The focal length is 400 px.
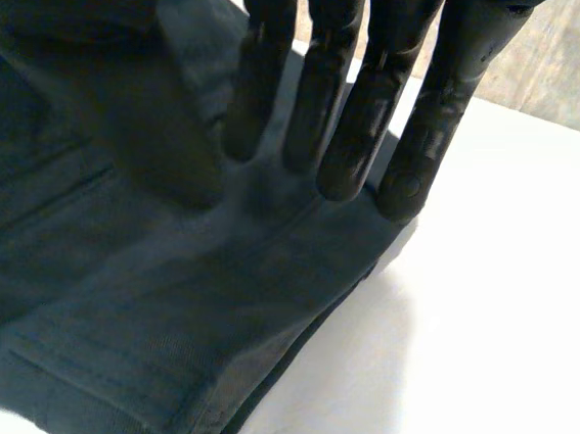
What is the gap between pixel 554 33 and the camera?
0.568 meters

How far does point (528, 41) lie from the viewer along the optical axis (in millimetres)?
591

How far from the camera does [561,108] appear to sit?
1.930 ft

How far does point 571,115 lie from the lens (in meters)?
0.583

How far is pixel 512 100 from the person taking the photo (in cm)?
62.4

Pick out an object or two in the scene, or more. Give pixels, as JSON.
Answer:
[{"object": "shorts", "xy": [153, 310]}]

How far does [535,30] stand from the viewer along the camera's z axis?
58.1 cm

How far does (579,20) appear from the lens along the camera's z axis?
54.9cm

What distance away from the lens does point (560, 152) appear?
0.461 meters
